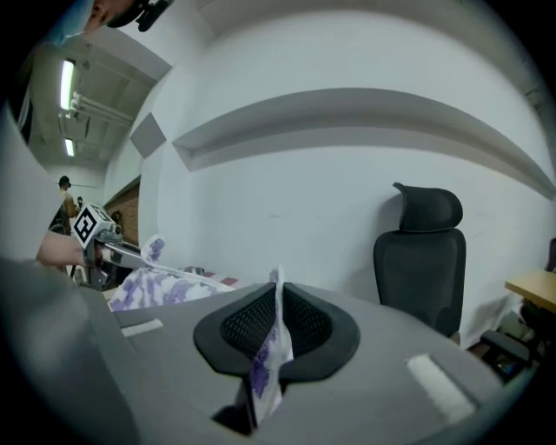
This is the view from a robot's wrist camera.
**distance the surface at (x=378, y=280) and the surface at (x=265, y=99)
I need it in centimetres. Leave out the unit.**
68.0

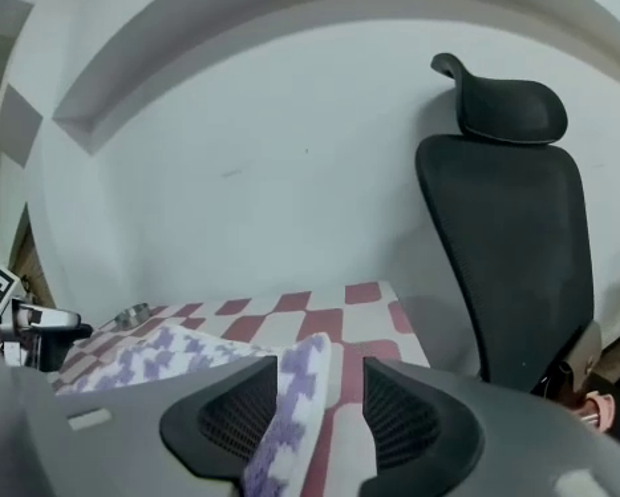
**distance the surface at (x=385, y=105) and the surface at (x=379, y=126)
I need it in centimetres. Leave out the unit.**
4.9

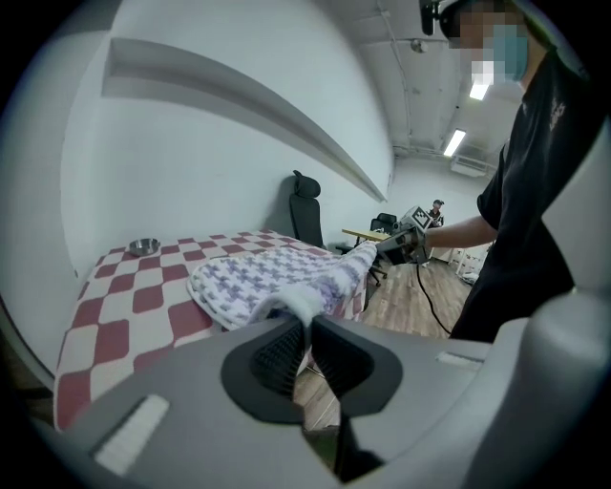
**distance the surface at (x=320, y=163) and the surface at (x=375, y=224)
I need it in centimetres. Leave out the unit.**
166.5

